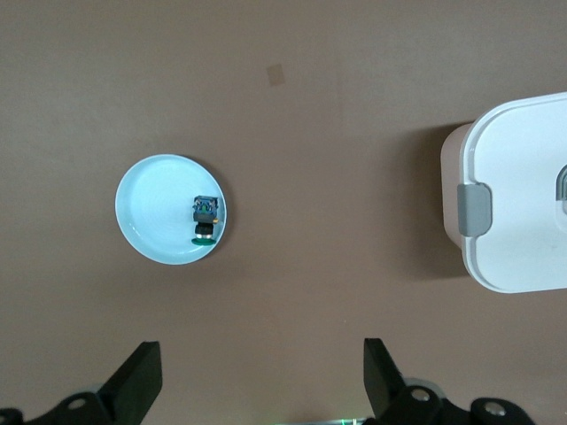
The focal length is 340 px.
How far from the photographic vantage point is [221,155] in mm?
558

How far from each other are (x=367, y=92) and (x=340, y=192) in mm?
160

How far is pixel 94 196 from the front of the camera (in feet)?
1.905

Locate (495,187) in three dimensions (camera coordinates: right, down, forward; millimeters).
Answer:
(246, -34, 400)

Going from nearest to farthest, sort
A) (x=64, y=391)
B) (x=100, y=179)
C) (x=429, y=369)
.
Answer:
(x=100, y=179) → (x=429, y=369) → (x=64, y=391)

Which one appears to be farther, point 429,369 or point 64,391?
point 64,391

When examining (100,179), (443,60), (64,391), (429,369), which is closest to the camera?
(443,60)

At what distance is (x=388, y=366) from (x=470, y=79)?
1.749 feet

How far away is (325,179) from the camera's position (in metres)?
0.559

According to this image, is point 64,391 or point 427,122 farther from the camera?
point 64,391

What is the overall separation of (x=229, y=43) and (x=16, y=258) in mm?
531

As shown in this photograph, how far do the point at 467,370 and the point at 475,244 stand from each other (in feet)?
1.111

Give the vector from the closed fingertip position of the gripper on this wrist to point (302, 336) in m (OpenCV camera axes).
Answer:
(0.040, 0.155, 0.457)

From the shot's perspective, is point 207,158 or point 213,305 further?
point 213,305

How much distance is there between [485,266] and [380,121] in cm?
25.9

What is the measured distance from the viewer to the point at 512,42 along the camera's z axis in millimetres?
505

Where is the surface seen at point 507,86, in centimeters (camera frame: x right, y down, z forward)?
(33.6, -19.8, 51.7)

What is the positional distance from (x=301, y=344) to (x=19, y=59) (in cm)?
66.5

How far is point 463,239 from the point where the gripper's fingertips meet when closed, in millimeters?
347

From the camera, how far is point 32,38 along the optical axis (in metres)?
0.530

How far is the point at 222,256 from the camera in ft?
1.950

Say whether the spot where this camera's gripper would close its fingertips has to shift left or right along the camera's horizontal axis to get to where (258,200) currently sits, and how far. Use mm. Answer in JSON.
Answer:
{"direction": "left", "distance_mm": 36}

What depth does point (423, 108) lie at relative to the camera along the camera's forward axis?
1.737 feet

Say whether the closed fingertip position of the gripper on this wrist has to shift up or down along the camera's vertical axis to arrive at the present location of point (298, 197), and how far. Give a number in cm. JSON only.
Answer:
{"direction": "up", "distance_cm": 9.4}

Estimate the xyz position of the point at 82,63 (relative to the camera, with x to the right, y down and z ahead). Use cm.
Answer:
(-32.0, -24.1, 53.5)

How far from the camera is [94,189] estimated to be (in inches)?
22.75

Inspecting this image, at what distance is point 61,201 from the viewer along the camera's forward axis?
1.919 ft
